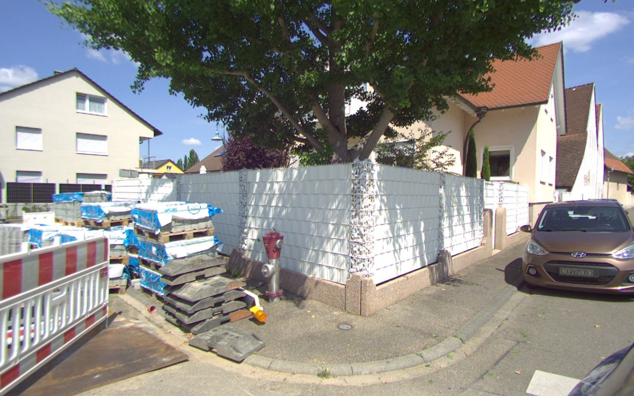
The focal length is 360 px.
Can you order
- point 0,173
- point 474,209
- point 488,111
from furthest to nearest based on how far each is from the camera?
point 0,173 > point 488,111 > point 474,209

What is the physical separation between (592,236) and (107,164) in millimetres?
28512

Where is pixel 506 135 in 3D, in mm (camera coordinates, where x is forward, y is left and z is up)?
(15682, -7984, 2519)

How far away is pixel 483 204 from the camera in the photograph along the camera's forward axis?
30.5 feet

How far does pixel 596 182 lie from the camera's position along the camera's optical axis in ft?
111

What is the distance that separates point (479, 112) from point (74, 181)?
25.7 meters

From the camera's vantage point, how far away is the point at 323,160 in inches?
247

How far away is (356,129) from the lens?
378 inches

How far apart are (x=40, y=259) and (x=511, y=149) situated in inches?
658

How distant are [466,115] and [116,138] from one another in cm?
2395

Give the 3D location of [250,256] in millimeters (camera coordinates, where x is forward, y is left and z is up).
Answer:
(6674, 1233, -1052)

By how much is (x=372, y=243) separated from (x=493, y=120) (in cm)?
1358

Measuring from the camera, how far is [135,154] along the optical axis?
27.6 m

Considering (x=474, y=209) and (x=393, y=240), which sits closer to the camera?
(x=393, y=240)

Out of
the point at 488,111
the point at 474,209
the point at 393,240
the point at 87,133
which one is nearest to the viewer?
the point at 393,240

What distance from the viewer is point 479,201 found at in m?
9.06

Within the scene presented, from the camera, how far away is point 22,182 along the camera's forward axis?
19.6 meters

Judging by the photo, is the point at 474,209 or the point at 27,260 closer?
the point at 27,260

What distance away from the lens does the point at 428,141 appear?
11.5 m

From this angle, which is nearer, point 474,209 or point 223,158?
point 474,209

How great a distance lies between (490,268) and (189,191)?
6877 millimetres

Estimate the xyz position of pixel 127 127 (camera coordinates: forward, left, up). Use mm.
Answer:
(27146, 14544, 5227)

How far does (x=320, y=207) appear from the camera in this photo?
5392 millimetres
